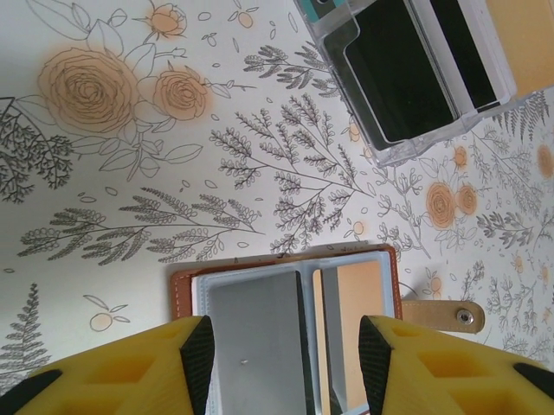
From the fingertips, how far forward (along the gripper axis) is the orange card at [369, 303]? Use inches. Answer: 3.8 in
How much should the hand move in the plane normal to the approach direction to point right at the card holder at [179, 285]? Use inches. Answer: left: 2.0 in / down: 1.2 in
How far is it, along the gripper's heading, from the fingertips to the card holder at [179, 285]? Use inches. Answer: 2.3 in
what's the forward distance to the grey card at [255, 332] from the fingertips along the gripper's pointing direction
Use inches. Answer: 2.3 in
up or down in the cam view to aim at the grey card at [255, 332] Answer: down
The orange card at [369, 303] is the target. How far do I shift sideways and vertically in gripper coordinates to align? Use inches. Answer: right: 2.1 in / down: 3.0 in
